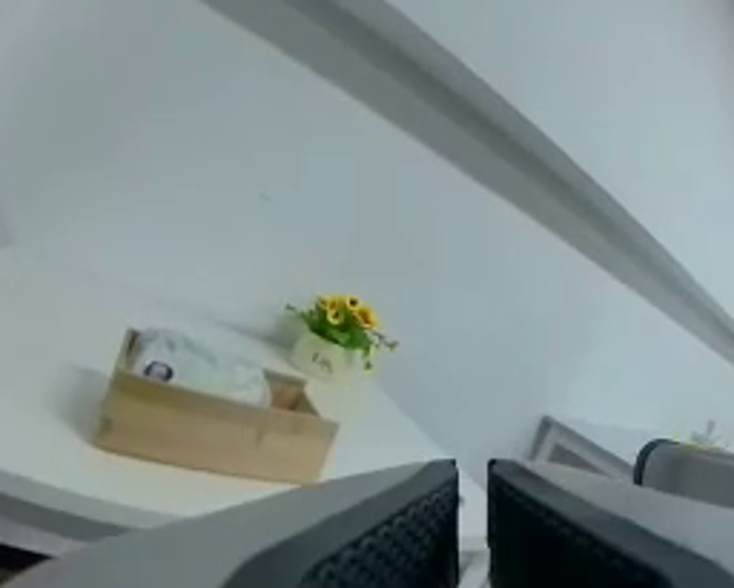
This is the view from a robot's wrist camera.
sensor-to-spot at 425,339 distance: 1139 mm
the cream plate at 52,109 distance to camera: Not visible
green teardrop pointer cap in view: False
